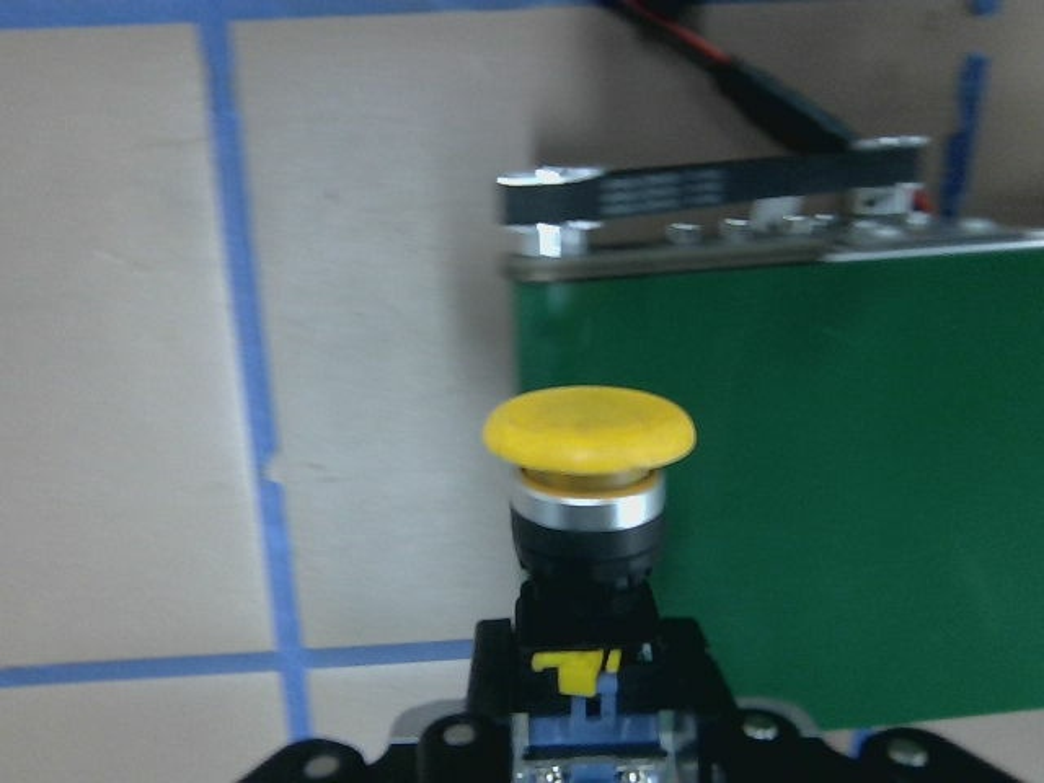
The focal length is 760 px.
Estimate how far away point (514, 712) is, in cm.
12.4
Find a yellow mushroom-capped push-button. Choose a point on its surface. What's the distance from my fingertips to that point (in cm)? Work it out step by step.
Where the fingertips would meet: at (585, 665), depth ≈ 16.0 cm
Yellow mushroom-capped push-button: at (566, 431), depth ≈ 14.3 cm
Ahead = object depth - fingertip depth = 14.3 - 16.0 = -1.7 cm
Right of the fingertips ≈ -0.5 cm
Down from the fingertips ≈ -5.0 cm
Distance = sqrt(ahead^2 + right^2 + down^2) = sqrt((-1.7)^2 + (-0.5)^2 + (-5.0)^2) = 5.3 cm
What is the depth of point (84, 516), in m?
0.280
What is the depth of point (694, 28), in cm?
23.8
